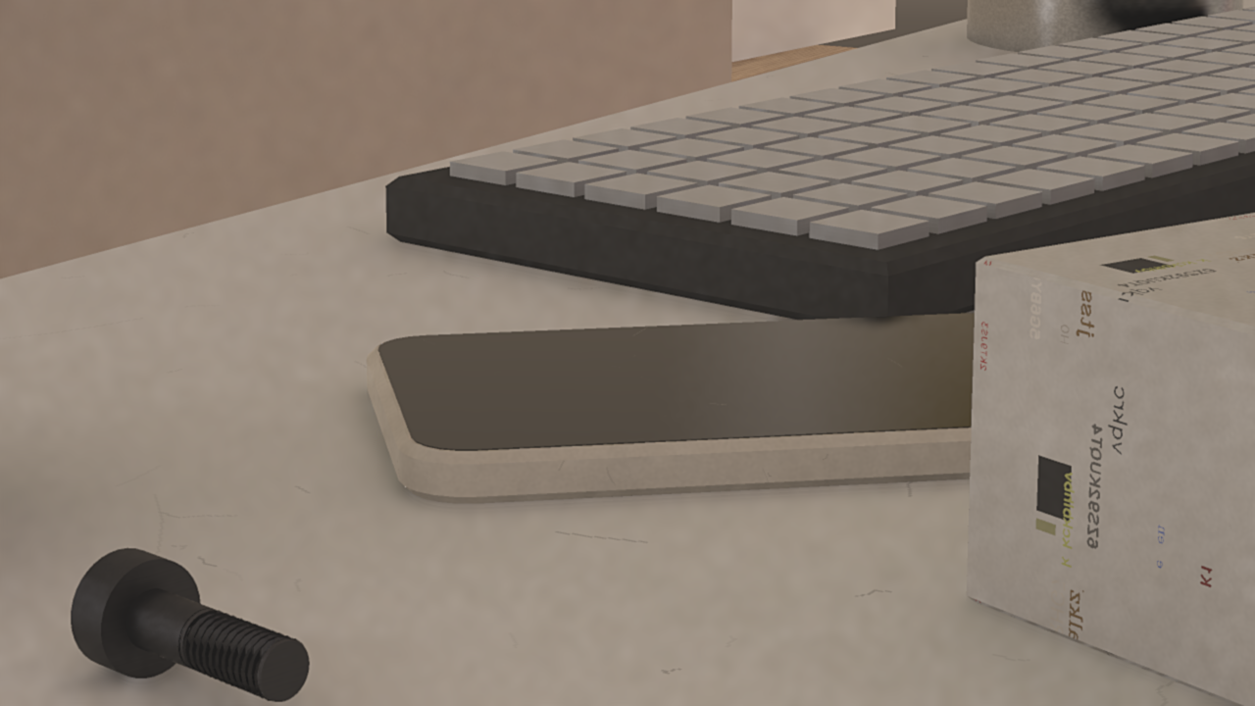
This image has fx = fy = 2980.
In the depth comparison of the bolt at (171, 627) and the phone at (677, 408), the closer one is the bolt.
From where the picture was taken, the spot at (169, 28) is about 108.4 cm away.
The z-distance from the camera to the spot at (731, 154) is 62.8 cm.
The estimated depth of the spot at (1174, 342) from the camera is 36.0 cm.
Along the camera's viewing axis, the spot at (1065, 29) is 87.8 cm out.
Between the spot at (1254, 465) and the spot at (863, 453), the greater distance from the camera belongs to the spot at (863, 453).
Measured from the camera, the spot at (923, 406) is 46.4 cm away.
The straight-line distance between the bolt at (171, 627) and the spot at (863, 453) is 12.8 cm.
